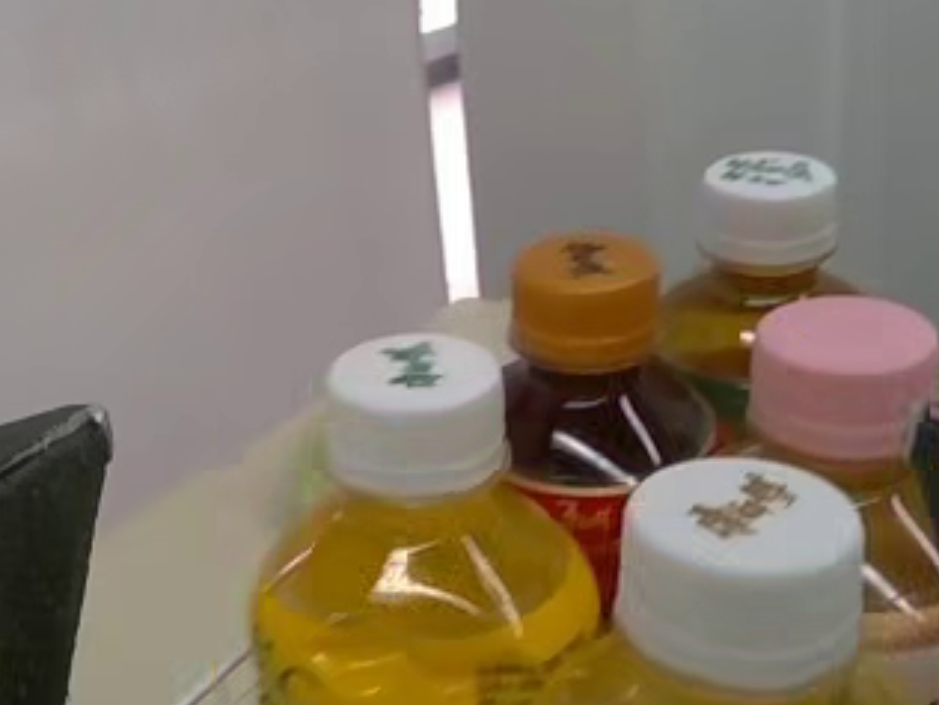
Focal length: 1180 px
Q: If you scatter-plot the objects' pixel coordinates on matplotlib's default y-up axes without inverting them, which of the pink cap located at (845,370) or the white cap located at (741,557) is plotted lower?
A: The pink cap.
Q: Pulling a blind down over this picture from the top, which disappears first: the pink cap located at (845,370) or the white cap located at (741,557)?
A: The pink cap.
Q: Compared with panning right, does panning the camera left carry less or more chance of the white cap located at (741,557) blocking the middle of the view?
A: Less.
